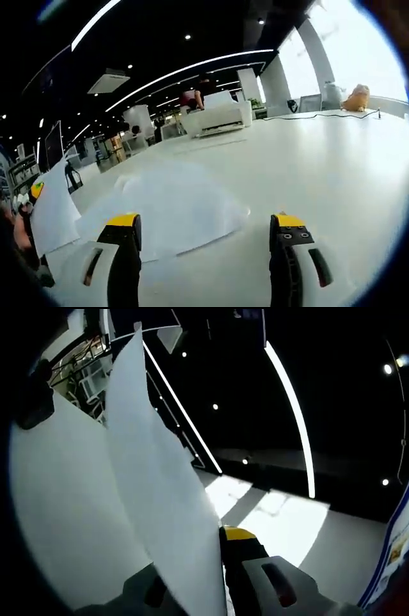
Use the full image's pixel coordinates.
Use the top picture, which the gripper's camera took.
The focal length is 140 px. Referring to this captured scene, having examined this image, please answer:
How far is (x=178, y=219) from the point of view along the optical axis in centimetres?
15.6

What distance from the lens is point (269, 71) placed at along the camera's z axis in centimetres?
433.3

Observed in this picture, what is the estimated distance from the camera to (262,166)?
236mm

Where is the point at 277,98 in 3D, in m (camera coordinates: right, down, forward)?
(2.874, -2.256, 4.480)

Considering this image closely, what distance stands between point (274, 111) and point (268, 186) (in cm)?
283.6

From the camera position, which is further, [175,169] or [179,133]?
[179,133]

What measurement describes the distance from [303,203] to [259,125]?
64.0 cm

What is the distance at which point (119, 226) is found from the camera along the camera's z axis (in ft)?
0.244

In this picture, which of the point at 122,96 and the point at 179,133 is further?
the point at 122,96

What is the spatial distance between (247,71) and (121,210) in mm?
6158

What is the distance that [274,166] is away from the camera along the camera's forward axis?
222 mm

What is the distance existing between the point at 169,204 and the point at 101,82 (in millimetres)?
3481

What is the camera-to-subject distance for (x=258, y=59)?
389.8cm

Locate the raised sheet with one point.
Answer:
[51,211]

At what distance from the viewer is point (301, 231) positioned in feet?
0.205

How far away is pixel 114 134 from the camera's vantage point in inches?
160.13

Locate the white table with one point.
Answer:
(333, 172)

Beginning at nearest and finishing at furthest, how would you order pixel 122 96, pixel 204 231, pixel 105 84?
pixel 204 231 → pixel 105 84 → pixel 122 96

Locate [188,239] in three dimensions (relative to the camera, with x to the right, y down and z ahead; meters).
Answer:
(-0.017, 0.088, 0.120)
